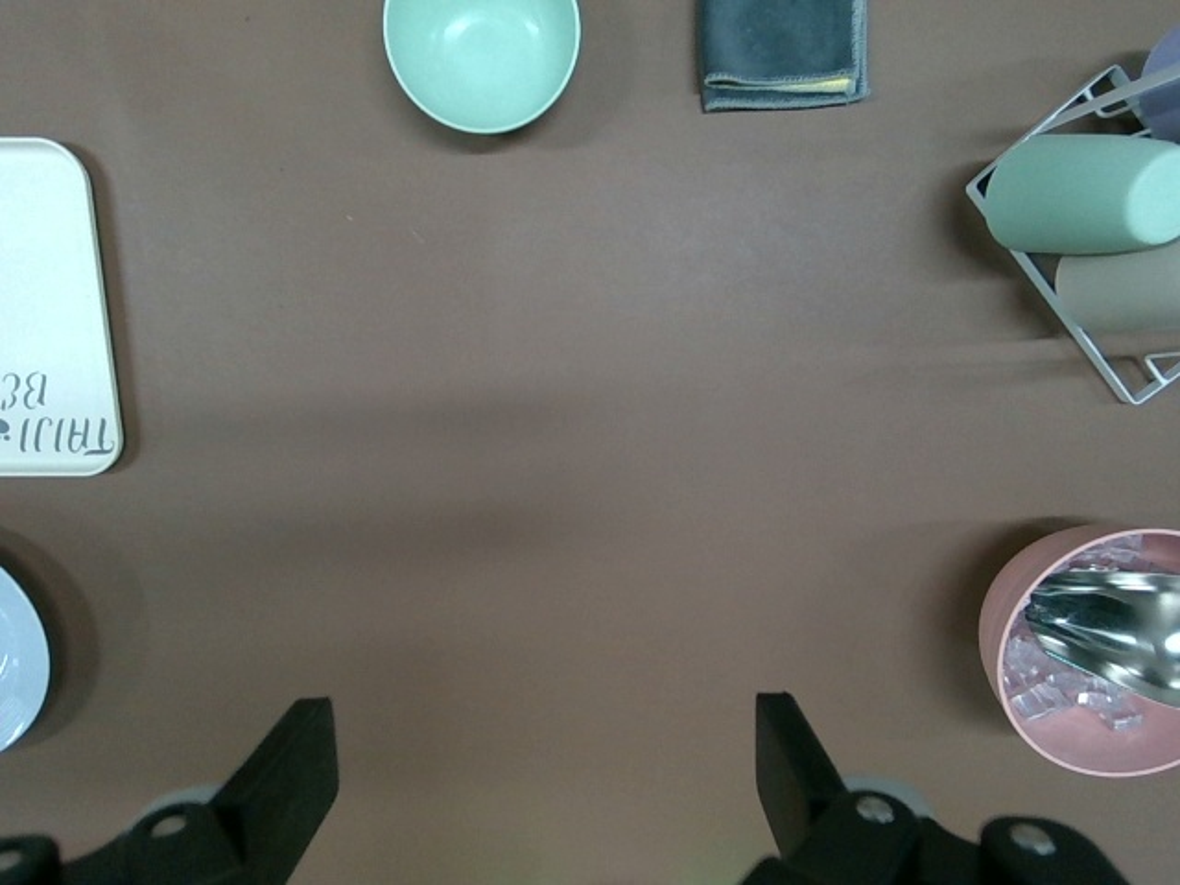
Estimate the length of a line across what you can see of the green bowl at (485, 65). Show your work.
Physical size ~ 13.1 cm
Opposite edges: (391, 67), (574, 67)
Size in pixels = 574 - 391 = 183 px
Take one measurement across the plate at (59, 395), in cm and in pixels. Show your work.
Physical size ~ 26.3 cm
Opposite edges: (60, 146), (60, 474)
Size in pixels = 474 - 146 = 328 px
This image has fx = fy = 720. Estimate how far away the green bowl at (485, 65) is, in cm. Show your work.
Distance = focal length * physical size / size in pixels = 720 * 13.1 / 183 = 51.5 cm
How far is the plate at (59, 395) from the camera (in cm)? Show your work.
Distance = focal length * physical size / size in pixels = 720 * 26.3 / 328 = 57.7 cm
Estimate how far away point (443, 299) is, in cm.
57.0
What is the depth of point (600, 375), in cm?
57.9
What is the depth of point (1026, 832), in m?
0.096
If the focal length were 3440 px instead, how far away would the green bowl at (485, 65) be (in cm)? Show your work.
Distance = focal length * physical size / size in pixels = 3440 * 13.1 / 183 = 246.3 cm
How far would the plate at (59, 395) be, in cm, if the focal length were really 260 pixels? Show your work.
Distance = focal length * physical size / size in pixels = 260 * 26.3 / 328 = 20.8 cm
